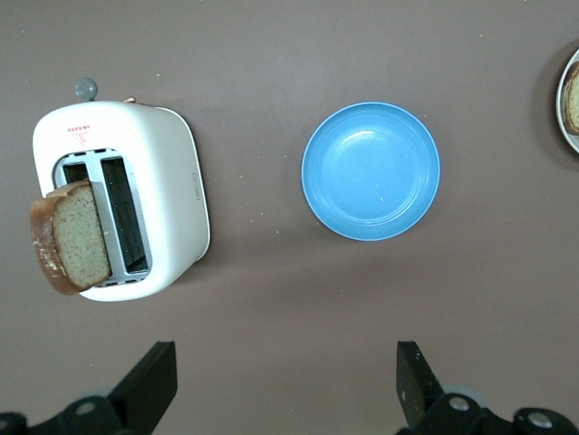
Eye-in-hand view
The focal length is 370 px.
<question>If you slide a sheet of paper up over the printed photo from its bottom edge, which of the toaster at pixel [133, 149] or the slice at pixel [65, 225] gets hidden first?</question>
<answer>the slice</answer>
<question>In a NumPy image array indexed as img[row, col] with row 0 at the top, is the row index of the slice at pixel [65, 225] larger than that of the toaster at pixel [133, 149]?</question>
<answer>yes</answer>
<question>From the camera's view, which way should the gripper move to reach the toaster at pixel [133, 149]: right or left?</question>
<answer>left</answer>
